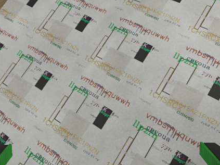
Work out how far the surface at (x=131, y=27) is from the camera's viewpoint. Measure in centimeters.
18.4

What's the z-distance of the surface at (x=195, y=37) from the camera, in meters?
0.173

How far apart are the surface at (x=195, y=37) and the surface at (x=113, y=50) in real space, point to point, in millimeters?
54

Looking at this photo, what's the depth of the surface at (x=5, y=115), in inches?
7.1

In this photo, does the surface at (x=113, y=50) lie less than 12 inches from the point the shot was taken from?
Yes

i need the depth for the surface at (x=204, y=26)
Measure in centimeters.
17.4

